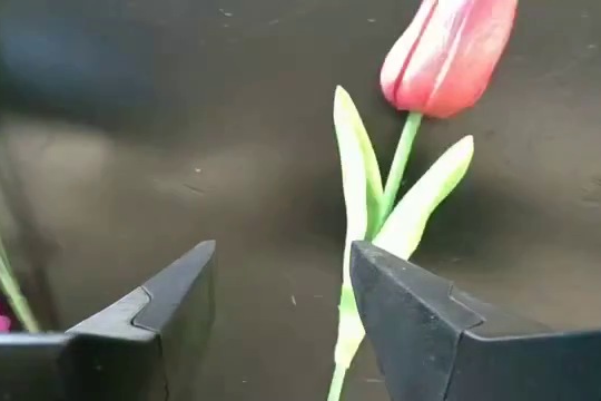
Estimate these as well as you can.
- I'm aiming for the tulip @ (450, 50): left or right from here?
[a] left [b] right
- [b] right
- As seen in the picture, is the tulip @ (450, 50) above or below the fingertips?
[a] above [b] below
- [a] above
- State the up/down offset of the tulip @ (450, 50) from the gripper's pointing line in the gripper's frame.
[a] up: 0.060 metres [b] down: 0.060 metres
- [a] up: 0.060 metres
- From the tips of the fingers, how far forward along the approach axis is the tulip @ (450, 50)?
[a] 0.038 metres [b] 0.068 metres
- [a] 0.038 metres
